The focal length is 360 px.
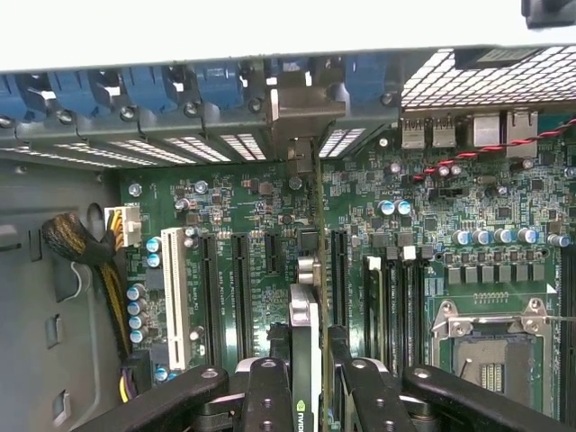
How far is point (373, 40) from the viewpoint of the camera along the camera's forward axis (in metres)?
0.068

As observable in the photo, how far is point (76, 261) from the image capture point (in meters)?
0.161

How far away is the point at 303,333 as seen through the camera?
13.2 centimetres

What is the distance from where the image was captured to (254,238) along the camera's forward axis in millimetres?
223

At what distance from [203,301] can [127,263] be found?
0.055 metres

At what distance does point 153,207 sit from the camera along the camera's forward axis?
223 millimetres

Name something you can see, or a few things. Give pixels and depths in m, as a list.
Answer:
- gpu (305, 324): 0.133 m
- CPU socket (490, 346): 0.223 m

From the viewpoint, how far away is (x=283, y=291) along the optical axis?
22.5 cm

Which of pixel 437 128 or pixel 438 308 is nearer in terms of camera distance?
pixel 437 128

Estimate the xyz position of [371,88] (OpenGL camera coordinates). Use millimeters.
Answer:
(24, 38, -101)

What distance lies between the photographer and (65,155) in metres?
0.146

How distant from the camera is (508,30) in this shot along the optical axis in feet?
0.226

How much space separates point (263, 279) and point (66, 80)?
0.510 ft

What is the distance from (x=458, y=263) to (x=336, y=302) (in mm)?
81

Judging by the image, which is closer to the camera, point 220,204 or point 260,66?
point 260,66

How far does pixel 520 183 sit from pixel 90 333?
0.891ft

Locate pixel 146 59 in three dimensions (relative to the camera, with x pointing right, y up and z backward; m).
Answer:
(-0.028, 0.032, -0.069)
